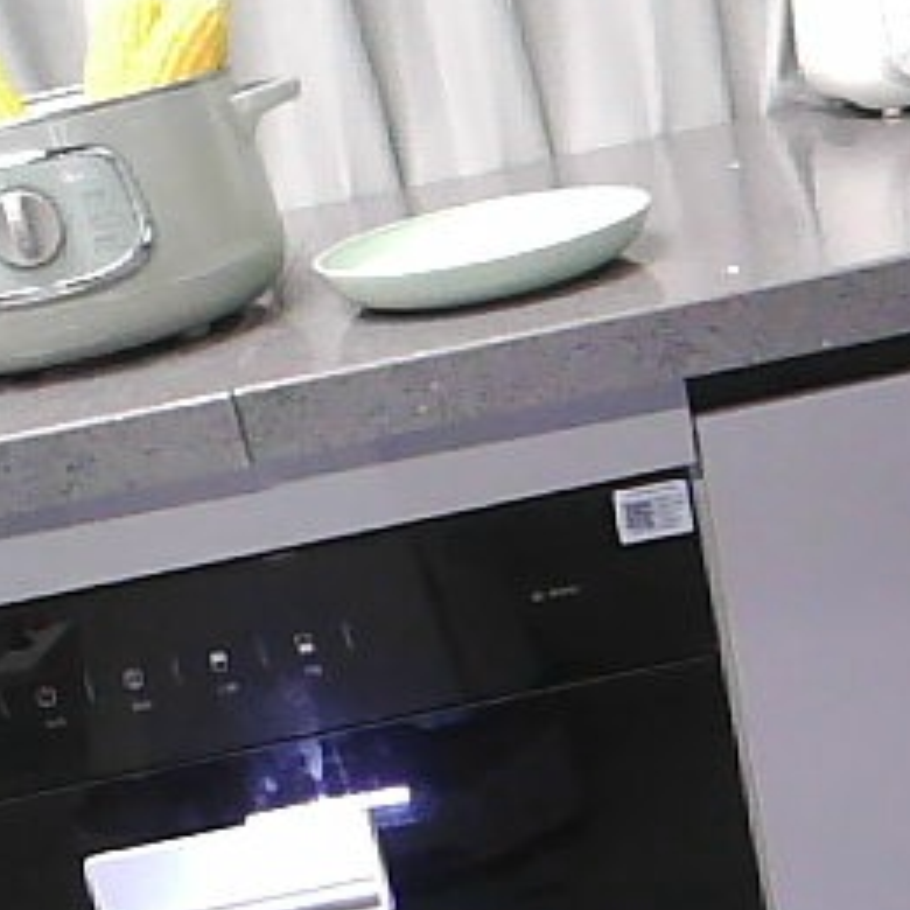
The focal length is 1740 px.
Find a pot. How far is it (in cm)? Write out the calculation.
Pixel: (75, 232)
Opposite edges: (28, 115), (88, 356)
Span in the image = √((88 − 28)² + (356 − 115)²) = 248 px
Real span ≈ 12.8 cm
Depth = focal length × real span / span in the image = 1740 × 12.8 / 248 = 89.8 cm
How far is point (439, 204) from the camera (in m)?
1.35
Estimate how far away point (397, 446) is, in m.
0.91
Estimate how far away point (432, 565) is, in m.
0.94
